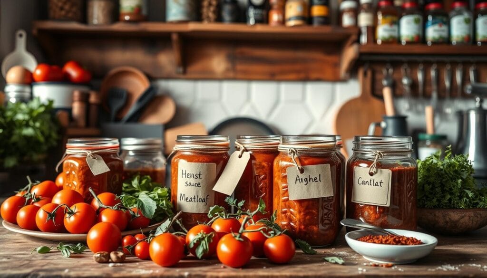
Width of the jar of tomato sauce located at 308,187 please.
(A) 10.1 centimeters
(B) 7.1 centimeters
(A) 10.1 centimeters
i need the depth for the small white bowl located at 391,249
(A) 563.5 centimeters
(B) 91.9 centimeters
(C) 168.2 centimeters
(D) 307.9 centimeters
(B) 91.9 centimeters
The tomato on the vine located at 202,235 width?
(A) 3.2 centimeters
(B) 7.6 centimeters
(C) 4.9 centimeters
(C) 4.9 centimeters
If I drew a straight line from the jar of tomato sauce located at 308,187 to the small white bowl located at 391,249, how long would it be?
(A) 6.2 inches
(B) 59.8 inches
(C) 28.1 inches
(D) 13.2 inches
(A) 6.2 inches
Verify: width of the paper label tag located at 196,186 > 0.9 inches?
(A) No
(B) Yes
(B) Yes
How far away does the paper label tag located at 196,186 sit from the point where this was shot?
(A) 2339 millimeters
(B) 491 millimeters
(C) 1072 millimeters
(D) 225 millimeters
(C) 1072 millimeters
